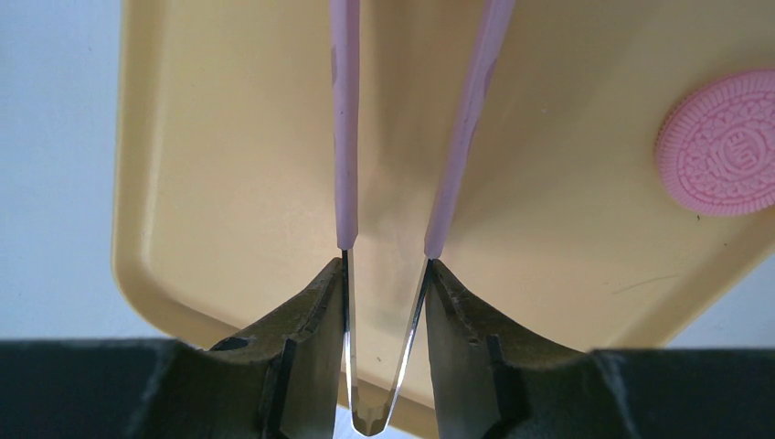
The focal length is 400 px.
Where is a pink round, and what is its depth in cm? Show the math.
Location: (716, 136)
Edge pixels: (715, 82), (715, 215)
Size in the image = 215 − 82 = 133 px
Actual size ≈ 4.3 cm
Depth = focal length × actual size / size in the image = 400 × 4.3 / 133 = 12.9 cm
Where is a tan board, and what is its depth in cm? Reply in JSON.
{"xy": [577, 247], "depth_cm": 15.0}
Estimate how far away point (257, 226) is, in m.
0.17
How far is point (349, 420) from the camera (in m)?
0.22
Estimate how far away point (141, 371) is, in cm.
3.2
